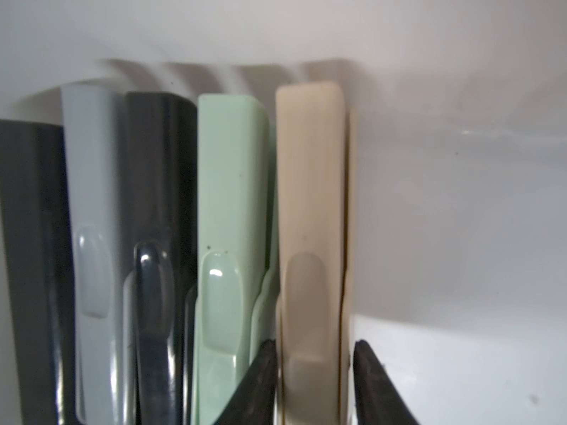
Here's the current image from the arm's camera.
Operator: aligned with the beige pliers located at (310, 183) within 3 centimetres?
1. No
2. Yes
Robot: 1. No
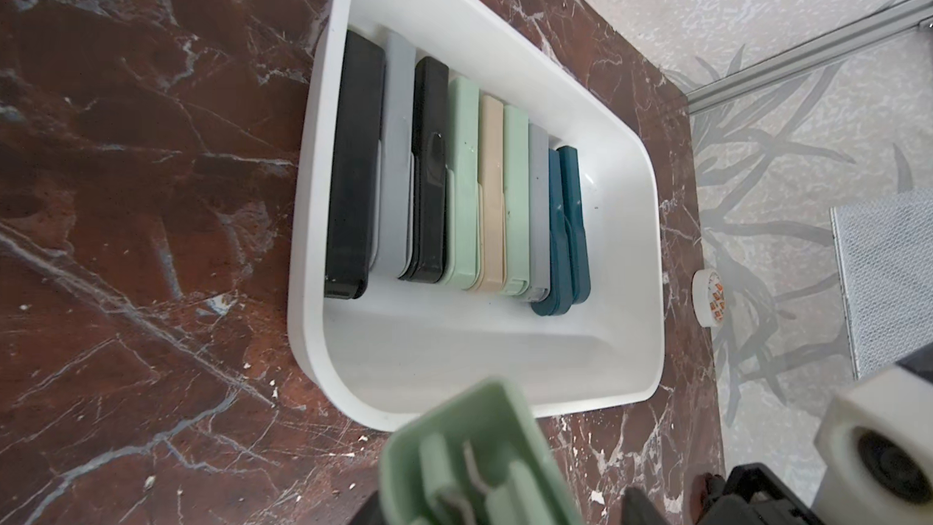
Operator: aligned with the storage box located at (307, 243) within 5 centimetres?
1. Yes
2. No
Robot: 2. No
